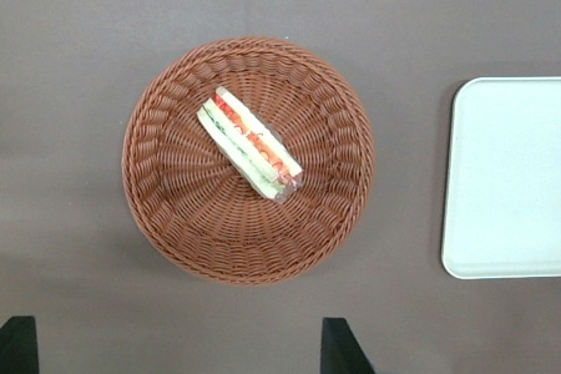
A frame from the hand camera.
Between the sandwich and the round brown wicker basket at pixel (171,213), the tinier object in reality is the sandwich.
The side of the image the round brown wicker basket at pixel (171,213) must move toward to reach the cream tray at pixel (532,177) is the right.
If the sandwich were picked up and set down at the cream tray at pixel (532,177), it would have traveled across the image to the right.
